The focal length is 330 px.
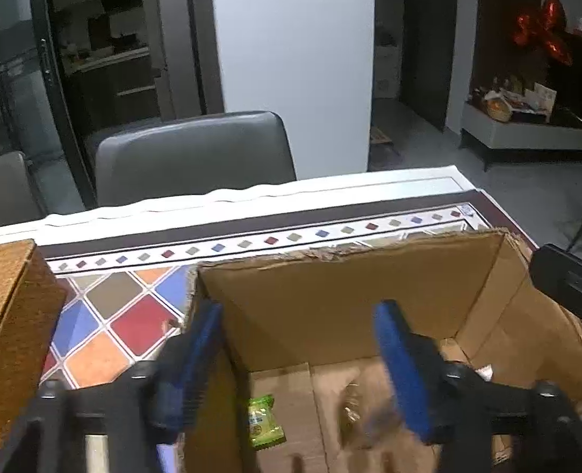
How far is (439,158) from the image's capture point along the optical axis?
6.936 ft

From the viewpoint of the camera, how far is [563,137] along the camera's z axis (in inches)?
71.97

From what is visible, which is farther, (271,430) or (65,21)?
(65,21)

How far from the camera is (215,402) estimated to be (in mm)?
187

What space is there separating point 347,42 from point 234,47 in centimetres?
41.6

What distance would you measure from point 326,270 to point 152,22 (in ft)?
4.629

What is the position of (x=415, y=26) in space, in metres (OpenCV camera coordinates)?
(1.170, -1.980, 2.504)

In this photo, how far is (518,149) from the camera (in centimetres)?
196.8

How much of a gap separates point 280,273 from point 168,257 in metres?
0.271

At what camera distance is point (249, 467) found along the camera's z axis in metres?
0.215

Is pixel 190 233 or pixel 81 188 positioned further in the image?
pixel 81 188

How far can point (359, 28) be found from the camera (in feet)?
3.365

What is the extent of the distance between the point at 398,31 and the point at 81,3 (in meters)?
3.266

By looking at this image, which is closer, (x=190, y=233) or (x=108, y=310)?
(x=108, y=310)

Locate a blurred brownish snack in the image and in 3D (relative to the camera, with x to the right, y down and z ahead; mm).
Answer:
[356,416], at (55, 153, 248)

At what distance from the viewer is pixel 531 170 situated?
6.523ft

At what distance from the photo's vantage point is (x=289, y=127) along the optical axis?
1249 mm

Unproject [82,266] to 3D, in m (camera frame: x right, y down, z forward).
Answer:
(-0.305, 0.047, 0.414)

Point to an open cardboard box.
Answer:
(330, 280)

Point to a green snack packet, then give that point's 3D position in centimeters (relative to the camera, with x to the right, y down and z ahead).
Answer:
(264, 420), at (-2.2, 14.8, 23.6)
